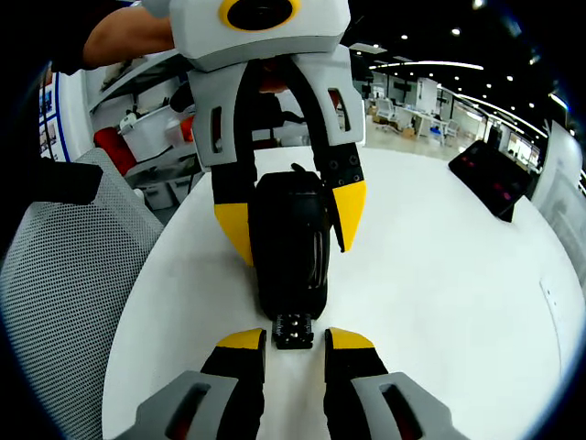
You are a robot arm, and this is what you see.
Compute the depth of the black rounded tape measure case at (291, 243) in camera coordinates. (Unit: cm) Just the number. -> 10.4
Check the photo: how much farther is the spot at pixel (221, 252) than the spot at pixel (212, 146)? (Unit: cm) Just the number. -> 9.6
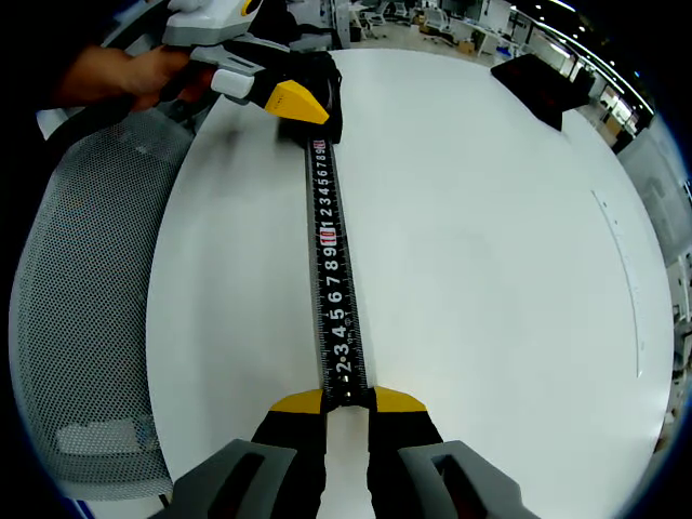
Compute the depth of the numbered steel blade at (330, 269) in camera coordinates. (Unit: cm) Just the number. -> 12.9
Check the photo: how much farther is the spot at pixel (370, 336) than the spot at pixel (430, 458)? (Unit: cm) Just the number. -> 8.7
